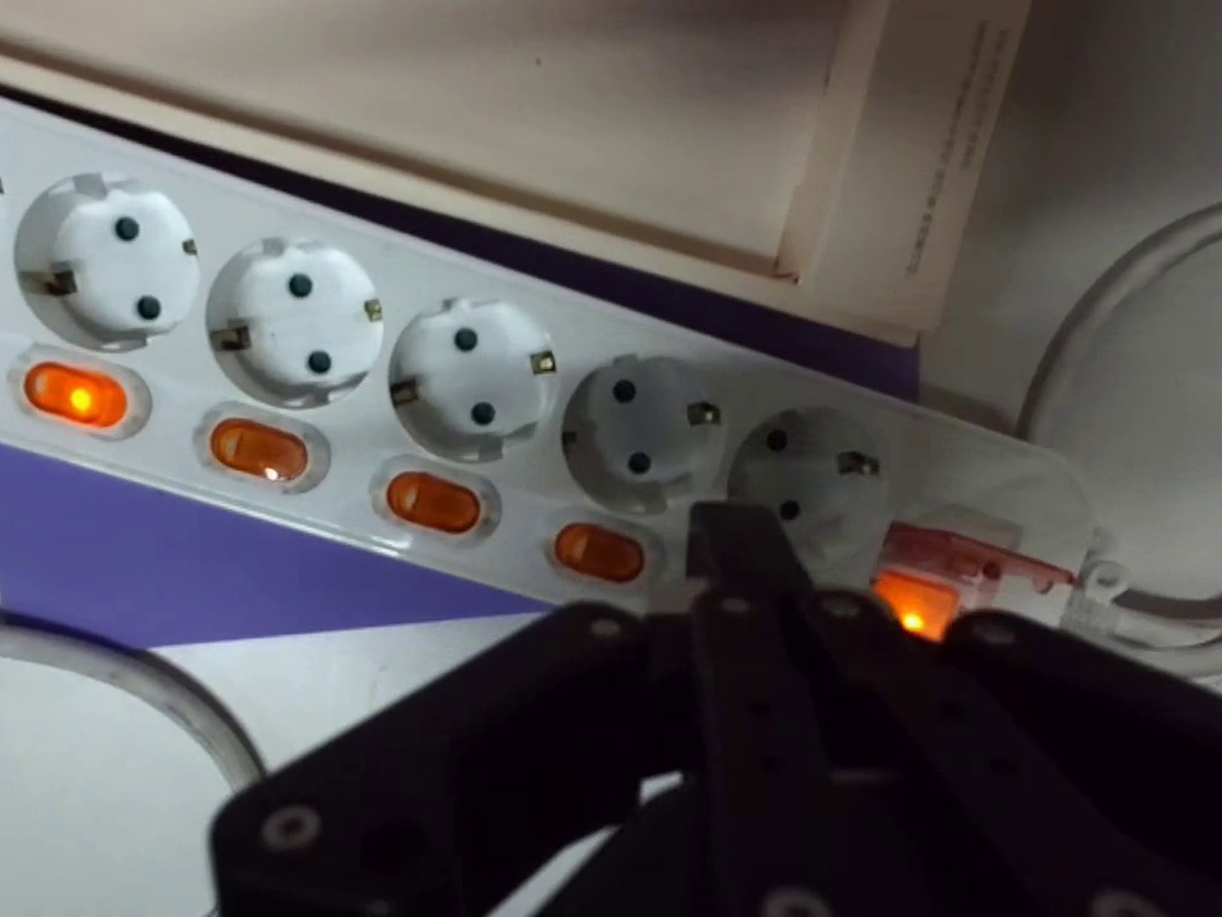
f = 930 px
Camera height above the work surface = 10.1 in
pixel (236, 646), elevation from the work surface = 0.0 in
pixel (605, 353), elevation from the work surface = 1.6 in
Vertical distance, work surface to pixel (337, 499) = 1.4 in
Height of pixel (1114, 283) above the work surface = 0.0 in
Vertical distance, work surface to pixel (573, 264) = 0.6 in
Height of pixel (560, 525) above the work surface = 1.5 in
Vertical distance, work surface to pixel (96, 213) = 0.9 in
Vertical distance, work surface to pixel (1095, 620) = 0.7 in
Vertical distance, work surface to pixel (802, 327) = 0.6 in
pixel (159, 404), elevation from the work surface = 1.4 in
